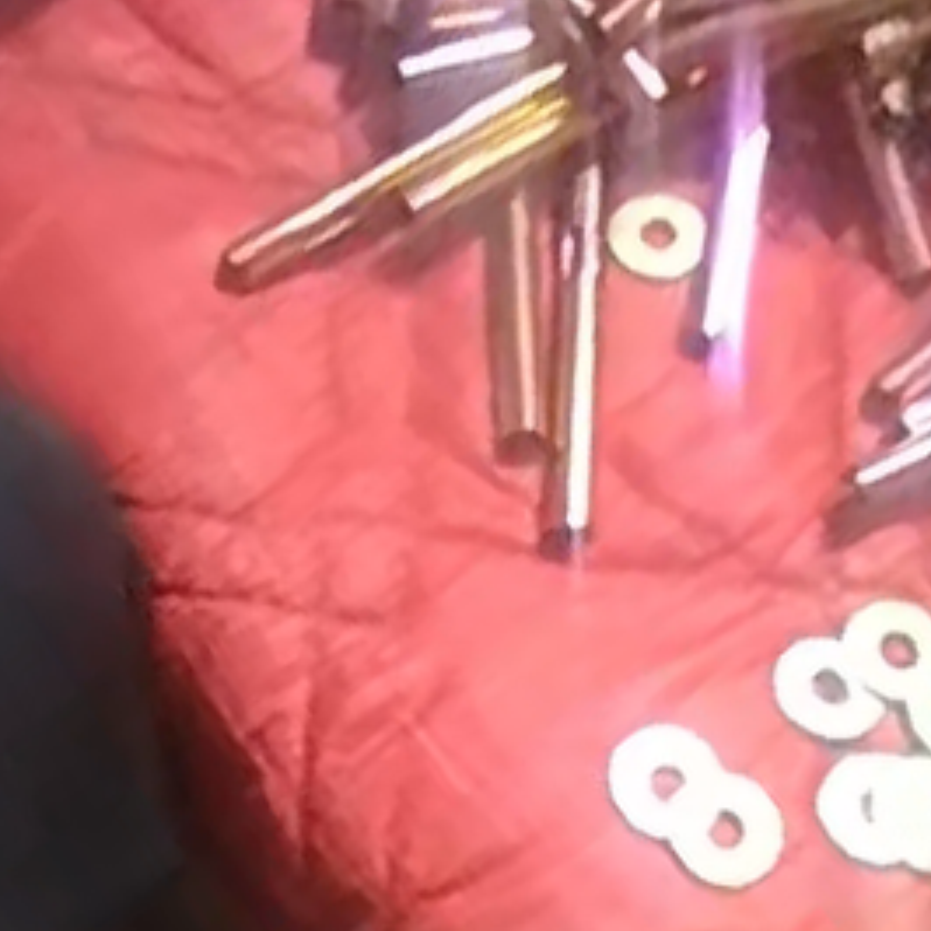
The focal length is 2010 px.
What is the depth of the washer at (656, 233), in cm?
44.3
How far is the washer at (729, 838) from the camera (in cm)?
38.7
